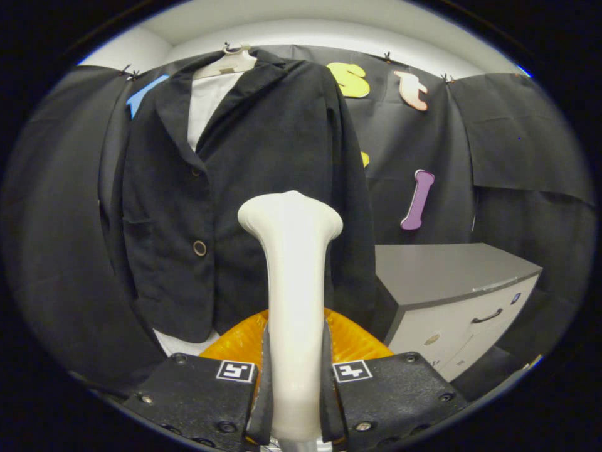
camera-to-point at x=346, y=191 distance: 31.2cm
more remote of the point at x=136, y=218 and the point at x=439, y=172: the point at x=439, y=172
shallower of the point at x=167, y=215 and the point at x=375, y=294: the point at x=167, y=215
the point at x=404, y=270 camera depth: 35.2cm
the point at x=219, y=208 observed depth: 26.4cm
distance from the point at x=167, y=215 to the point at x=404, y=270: 43.4cm
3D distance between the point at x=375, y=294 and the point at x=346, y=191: 20.1cm
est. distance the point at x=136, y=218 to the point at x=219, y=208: 15.9cm
